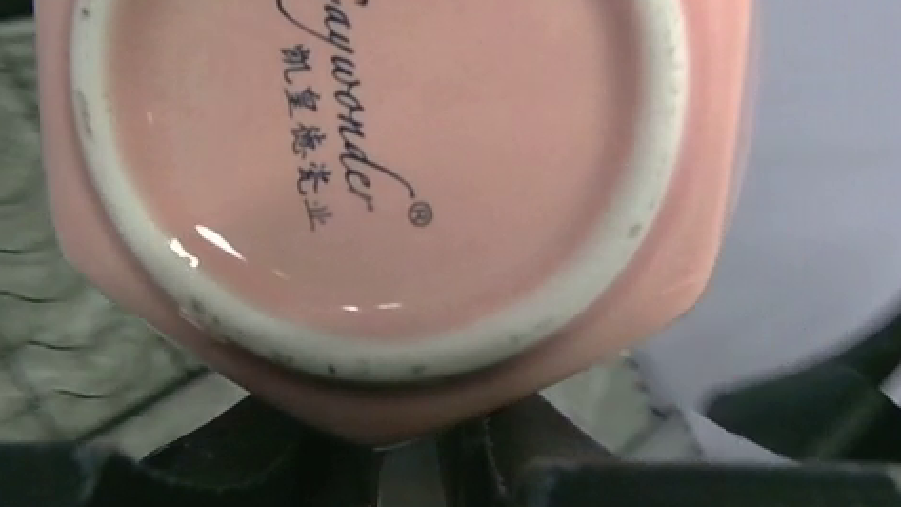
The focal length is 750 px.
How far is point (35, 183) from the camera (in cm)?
50.5
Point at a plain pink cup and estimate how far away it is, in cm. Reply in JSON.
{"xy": [395, 35], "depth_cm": 7.4}
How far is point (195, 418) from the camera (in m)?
0.529
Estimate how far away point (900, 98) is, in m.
0.677
